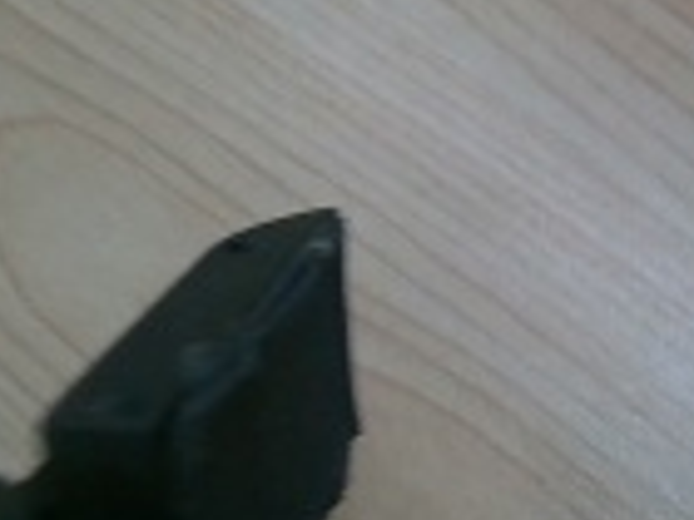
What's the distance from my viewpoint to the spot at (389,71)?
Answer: 0.153 metres
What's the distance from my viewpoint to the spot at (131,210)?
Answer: 0.154 metres
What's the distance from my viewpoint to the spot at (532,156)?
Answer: 0.142 metres
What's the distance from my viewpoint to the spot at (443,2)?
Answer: 0.156 metres
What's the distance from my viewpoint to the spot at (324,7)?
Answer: 0.161 metres
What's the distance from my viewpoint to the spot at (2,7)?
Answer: 0.174 metres
